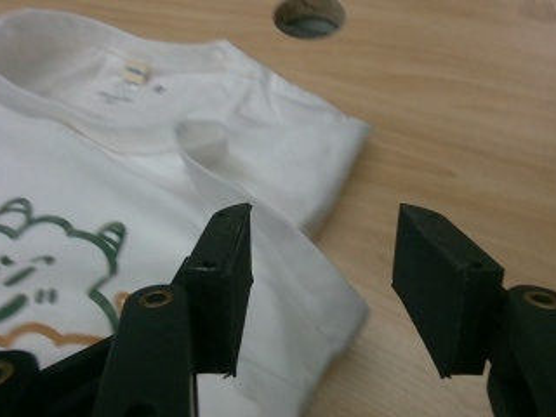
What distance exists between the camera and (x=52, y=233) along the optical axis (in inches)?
7.46

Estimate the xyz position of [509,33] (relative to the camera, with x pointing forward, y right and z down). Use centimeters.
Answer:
(23.8, 15.1, -11.4)

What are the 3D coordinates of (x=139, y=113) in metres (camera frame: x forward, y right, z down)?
(0.223, -0.081, -0.055)

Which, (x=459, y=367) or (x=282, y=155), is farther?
(x=282, y=155)

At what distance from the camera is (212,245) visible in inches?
3.16

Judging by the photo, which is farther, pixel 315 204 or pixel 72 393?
pixel 315 204

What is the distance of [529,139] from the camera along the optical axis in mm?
200

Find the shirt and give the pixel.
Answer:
(54,174)

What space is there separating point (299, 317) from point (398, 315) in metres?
0.043

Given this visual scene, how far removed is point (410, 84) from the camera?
0.223 meters

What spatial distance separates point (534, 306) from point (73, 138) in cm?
22.9

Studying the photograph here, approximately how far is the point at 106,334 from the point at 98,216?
0.061 m

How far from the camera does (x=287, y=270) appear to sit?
0.551ft

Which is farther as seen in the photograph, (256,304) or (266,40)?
(266,40)

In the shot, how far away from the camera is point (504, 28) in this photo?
9.48 inches

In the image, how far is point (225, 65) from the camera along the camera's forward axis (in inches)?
9.38

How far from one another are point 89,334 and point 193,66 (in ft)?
0.541

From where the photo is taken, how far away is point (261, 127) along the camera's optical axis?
0.699 ft
